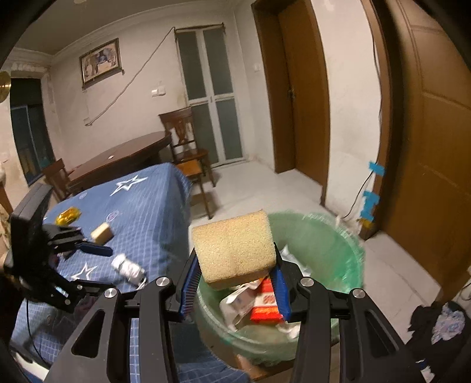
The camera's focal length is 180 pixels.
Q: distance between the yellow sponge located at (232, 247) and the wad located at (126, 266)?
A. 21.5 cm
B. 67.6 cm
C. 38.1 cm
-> A
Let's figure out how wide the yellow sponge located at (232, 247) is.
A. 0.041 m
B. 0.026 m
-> A
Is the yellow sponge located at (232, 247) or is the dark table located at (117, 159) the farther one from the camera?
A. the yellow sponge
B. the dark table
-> B
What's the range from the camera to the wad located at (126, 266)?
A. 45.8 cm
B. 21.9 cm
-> B
